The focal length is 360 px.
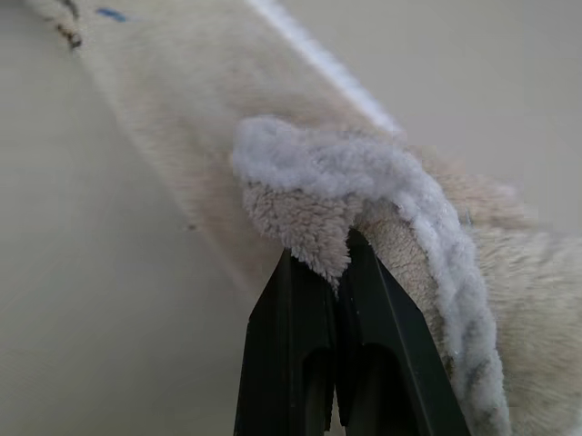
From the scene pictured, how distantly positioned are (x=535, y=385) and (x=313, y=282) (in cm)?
6.0

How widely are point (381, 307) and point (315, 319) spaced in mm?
12

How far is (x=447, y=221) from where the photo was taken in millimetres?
84

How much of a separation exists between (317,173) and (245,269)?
0.116ft

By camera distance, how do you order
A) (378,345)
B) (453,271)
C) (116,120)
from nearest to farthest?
(378,345)
(453,271)
(116,120)

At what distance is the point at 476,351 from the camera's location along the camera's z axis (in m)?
0.08

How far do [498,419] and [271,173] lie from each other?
0.226 ft

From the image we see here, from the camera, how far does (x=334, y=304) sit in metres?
0.07

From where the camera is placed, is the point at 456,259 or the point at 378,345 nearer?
the point at 378,345

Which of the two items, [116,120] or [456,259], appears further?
[116,120]

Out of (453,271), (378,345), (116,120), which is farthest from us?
(116,120)

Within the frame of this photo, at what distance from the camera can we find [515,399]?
80 millimetres

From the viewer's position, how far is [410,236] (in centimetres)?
8.2

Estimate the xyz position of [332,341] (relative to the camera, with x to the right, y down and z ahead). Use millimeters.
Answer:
(8, 21, 61)

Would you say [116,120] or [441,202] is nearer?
[441,202]

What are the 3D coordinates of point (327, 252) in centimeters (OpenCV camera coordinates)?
(0.8, 0.7, 6.9)

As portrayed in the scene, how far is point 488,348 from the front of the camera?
0.08 meters

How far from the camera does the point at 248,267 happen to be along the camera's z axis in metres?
0.10

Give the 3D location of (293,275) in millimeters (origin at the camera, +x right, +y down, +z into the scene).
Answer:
(1, 11, 67)

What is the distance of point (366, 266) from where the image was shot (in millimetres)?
68

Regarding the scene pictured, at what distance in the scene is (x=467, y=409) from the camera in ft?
0.23

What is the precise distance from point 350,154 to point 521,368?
63 mm
